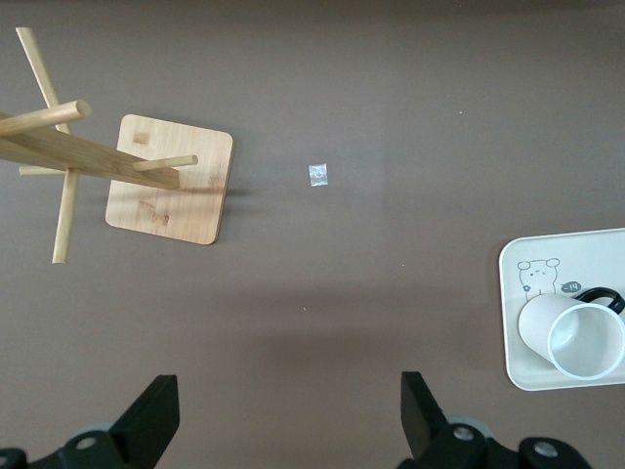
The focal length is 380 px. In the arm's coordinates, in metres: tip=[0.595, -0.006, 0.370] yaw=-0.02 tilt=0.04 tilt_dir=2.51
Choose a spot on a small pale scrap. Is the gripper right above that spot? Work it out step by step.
Small pale scrap: at (317, 171)
Spot straight below the gripper: (318, 265)
Offset right in the image ≈ 0.002 m
Offset up in the image ≈ 0.132 m
Image right, in the arm's axes = (cos(yaw), sin(yaw)) = (cos(-0.02), sin(-0.02)) = (1.000, -0.020)
Image up, in the arm's axes = (-sin(yaw), cos(yaw)) = (0.020, 1.000)
Move = offset right × image right + offset up × image up = 0.002 × (1.000, -0.020) + 0.132 × (0.020, 1.000) = (0.005, 0.132) m
Goal = tip + move = (0.595, -0.006) + (0.005, 0.132) = (0.600, 0.126) m
Distance to move = √(0.005² + 0.132²) = 0.132 m
Lined up (within 0.02 m)? 0.132 ≥ 0.02, so no
